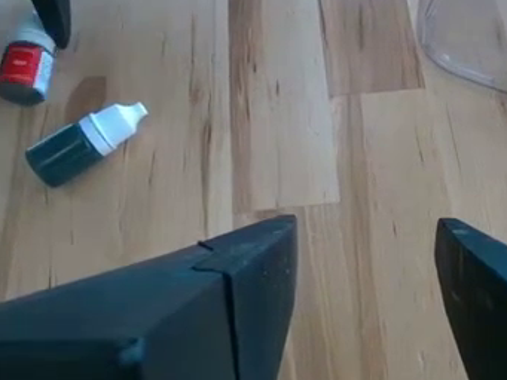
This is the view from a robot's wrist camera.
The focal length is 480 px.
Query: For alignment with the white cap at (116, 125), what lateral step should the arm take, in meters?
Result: Left 0.097 meters.
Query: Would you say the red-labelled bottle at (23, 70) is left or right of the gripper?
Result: Left.
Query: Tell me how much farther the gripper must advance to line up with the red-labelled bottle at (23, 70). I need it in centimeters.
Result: 11.0 centimeters.
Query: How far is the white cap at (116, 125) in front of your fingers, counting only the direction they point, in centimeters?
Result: 9.3 centimeters.
